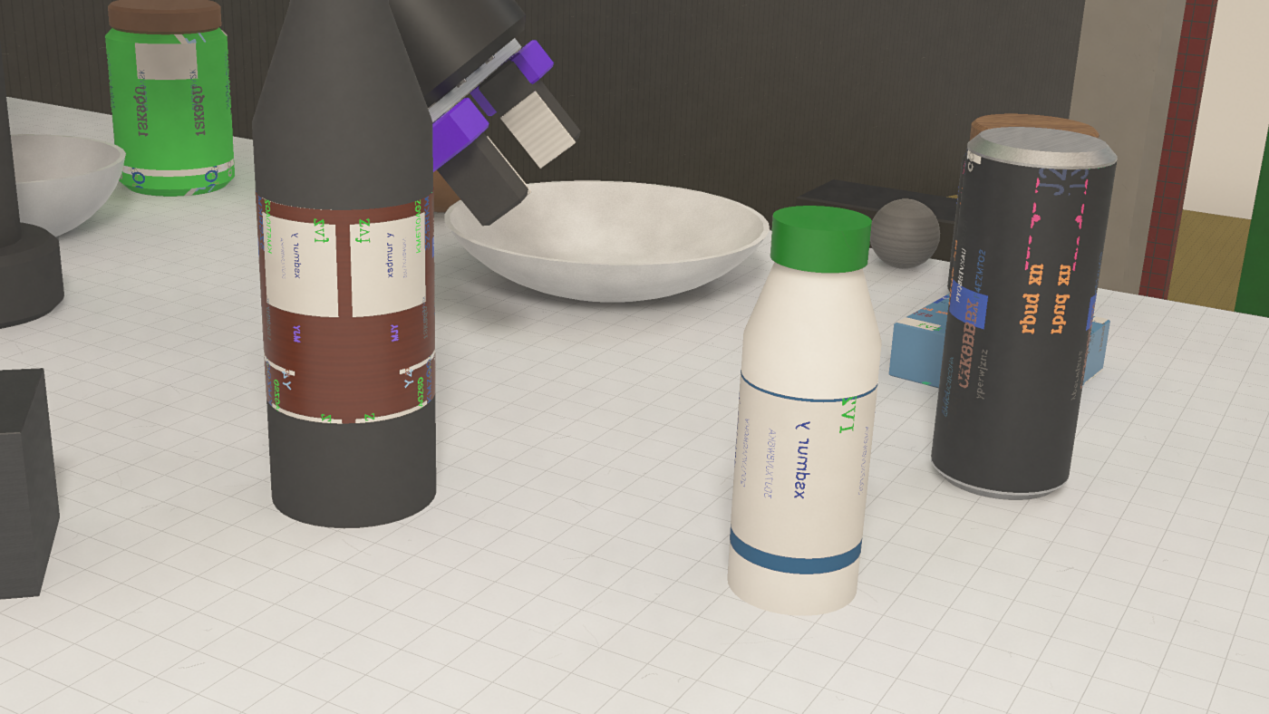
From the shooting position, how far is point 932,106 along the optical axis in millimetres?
4794

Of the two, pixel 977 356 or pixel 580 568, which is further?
pixel 977 356

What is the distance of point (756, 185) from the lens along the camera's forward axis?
14.331 ft

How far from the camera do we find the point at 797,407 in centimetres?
44.7

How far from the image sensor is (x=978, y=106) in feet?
16.248

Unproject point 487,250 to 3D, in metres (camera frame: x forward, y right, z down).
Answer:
(0.736, -0.074, -0.053)

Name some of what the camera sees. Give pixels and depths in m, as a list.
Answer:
- bottle (806, 418): 0.448 m
- bowl (612, 237): 0.857 m

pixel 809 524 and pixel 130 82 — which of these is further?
pixel 130 82

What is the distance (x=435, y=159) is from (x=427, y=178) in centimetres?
9.5

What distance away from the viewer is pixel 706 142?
4186mm

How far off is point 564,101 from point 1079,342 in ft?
11.023

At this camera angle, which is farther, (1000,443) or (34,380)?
(1000,443)

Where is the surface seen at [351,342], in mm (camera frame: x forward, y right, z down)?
(493, -95, -5)

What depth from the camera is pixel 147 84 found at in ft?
2.987

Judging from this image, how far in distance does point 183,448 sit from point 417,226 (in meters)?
0.153

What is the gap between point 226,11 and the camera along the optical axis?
3158 millimetres

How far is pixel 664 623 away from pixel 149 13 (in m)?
0.608

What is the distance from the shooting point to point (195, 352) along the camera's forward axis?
67.6 centimetres
